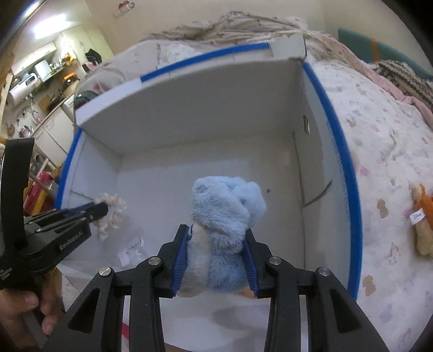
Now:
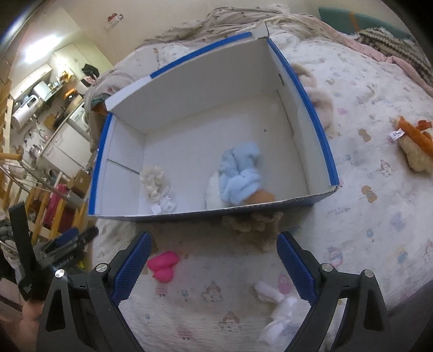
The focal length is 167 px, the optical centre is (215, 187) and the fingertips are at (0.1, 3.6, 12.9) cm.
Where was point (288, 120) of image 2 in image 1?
[301, 181]
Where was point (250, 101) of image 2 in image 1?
[256, 140]
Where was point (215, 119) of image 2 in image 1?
[207, 156]
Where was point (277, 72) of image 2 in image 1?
[305, 110]
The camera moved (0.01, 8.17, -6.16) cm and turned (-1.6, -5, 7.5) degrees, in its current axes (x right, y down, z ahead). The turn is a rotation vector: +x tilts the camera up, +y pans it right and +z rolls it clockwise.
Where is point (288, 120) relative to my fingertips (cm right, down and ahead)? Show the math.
Match in image 1: (301, 181)
Lens distortion: too large to triangulate
Estimated depth ≈ 23.8 cm
Right of the camera ≈ 12.0 cm
Down from the camera ≈ -11.0 cm
Offset = (right, down, depth) − fingertips = (12.0, -11.0, 23.8) − (0.1, 3.6, 12.9) = (11.9, -14.6, 10.9) cm
Between the fingers? no
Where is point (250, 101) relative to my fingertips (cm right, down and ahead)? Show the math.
Match in image 1: (256, 140)
Lens distortion: too large to triangulate
Estimated depth ≈ 27.8 cm
Right of the camera ≈ 6.6 cm
Down from the camera ≈ -16.2 cm
Offset = (right, down, depth) − fingertips = (6.6, -16.2, 27.8) − (0.1, 3.6, 12.9) = (6.5, -19.8, 14.9) cm
Between the fingers? no
